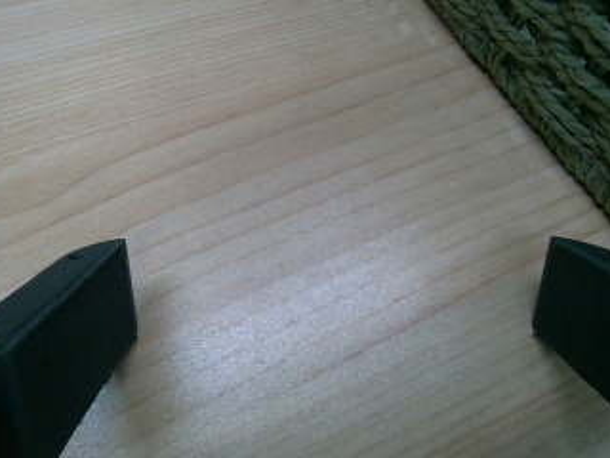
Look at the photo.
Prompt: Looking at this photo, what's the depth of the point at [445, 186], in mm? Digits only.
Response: 151

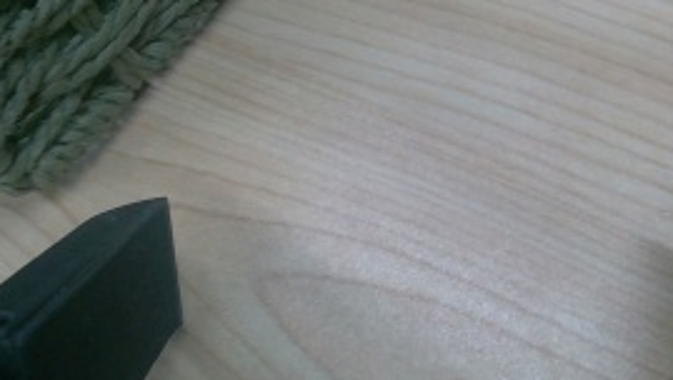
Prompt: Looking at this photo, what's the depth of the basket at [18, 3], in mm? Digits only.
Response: 92

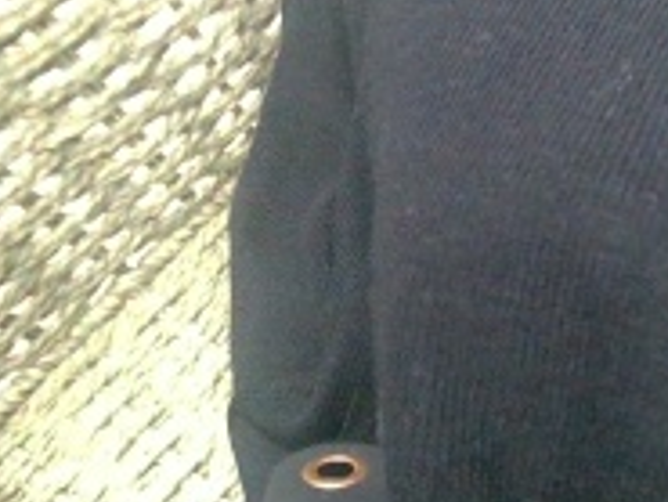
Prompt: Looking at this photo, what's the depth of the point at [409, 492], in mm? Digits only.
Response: 65

